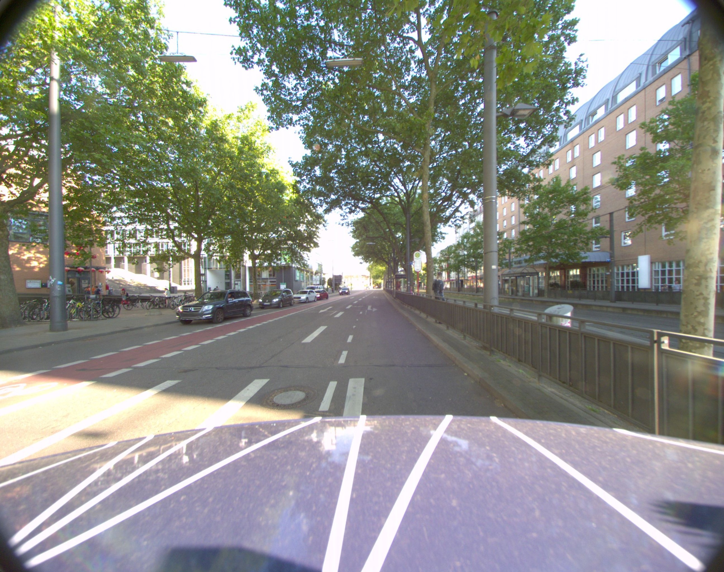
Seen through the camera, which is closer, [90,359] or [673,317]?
[90,359]

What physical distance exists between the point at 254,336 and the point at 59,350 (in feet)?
18.0

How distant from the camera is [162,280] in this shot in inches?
2357

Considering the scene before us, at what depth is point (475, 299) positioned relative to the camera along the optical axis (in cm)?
2938

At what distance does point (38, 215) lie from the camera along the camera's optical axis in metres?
10.8

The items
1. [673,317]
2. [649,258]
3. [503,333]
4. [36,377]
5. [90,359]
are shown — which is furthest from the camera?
[649,258]

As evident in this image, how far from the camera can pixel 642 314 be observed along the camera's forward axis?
41.7 ft

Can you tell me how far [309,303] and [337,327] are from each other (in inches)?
723

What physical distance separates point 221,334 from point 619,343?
35.7 ft

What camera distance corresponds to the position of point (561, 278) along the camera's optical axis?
40071 millimetres

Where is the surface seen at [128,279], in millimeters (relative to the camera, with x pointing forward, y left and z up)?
(52051, 47998, 1941)

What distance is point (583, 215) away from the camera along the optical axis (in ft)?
70.1

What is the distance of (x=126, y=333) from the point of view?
10234 mm

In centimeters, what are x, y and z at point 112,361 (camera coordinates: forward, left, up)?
(637, 628, -182)

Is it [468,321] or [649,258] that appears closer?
[468,321]

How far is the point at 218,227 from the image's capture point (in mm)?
18837

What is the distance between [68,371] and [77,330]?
22.8ft

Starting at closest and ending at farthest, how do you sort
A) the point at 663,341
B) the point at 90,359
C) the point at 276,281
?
the point at 90,359
the point at 663,341
the point at 276,281

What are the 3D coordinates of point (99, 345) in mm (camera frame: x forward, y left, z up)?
(8348, 8674, -1863)

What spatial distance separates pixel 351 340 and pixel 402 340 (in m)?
1.56

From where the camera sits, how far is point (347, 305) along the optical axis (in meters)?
23.0

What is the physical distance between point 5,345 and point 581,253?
33.2 metres

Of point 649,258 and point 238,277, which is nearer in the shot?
point 649,258
